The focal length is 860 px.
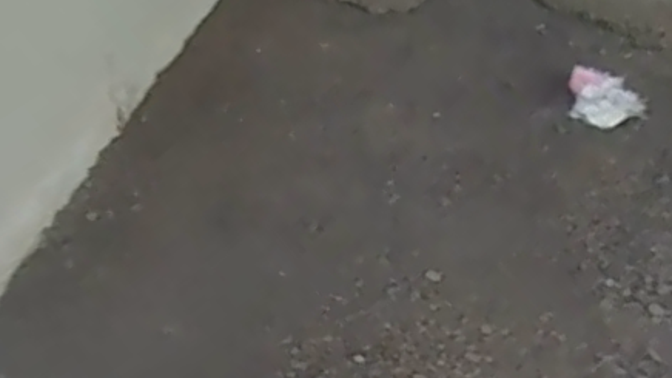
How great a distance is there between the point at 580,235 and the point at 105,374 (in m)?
0.639

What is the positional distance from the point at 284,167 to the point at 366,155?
13.0 cm

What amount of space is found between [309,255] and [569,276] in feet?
1.118

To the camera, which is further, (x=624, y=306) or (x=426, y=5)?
(x=426, y=5)

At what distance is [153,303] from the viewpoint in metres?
1.116

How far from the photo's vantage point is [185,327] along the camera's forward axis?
1.071 metres

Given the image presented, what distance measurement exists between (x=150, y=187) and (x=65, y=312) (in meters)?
0.250

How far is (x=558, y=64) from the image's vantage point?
5.189ft

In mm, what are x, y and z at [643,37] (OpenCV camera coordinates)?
(590, -290, 1632)

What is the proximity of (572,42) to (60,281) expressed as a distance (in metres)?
1.037

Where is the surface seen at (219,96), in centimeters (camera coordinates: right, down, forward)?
(-20.4, -16.3, 151.4)

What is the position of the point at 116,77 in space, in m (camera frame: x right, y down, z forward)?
(-0.372, -0.188, 1.464)

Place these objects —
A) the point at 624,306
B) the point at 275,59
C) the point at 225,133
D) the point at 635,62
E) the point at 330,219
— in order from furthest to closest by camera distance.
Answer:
the point at 275,59 > the point at 635,62 > the point at 225,133 > the point at 330,219 > the point at 624,306

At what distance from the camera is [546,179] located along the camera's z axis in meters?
1.283

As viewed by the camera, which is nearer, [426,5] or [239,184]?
[239,184]

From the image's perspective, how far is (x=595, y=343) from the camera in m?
1.000

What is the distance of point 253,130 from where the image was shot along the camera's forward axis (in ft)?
4.631

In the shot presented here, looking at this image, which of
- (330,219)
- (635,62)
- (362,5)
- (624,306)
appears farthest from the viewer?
(362,5)

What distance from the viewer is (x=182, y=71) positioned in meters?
1.650

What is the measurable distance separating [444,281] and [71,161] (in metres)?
0.587

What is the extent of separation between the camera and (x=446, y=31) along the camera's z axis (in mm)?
1746

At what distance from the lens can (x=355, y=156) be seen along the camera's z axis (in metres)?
1.347

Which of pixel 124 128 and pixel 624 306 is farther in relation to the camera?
pixel 124 128
